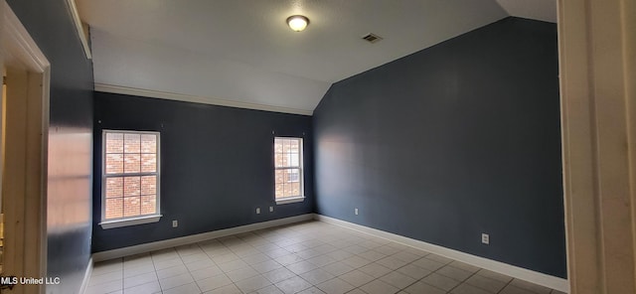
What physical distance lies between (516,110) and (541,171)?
709 mm

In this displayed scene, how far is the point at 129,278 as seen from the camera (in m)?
3.32

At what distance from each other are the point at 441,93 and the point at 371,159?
62.8 inches

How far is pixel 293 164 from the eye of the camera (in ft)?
20.2

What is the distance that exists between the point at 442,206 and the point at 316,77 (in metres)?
3.13

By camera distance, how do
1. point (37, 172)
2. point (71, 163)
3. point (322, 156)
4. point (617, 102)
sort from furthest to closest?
1. point (322, 156)
2. point (71, 163)
3. point (37, 172)
4. point (617, 102)

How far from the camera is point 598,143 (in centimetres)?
37

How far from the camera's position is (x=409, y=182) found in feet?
14.0

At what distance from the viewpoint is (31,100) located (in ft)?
5.08

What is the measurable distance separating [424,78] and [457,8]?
1219mm

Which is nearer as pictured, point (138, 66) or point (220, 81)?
point (138, 66)

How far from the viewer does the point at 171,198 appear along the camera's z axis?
14.9ft

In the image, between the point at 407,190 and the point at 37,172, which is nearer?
the point at 37,172

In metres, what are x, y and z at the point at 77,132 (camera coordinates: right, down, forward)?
(-2.24, -0.13, 2.61)

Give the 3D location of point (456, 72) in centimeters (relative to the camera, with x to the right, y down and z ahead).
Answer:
(184, -100, 373)

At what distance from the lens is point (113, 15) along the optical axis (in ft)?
9.58

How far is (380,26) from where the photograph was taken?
330cm

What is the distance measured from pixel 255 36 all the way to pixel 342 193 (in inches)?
129

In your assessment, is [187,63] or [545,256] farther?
[187,63]

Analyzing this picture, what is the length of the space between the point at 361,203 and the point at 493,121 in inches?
99.8

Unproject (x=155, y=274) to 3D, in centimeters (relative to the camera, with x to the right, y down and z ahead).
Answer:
(-198, 156, 343)

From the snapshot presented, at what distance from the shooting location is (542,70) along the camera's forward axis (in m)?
2.98

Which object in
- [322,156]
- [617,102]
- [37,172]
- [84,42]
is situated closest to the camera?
[617,102]
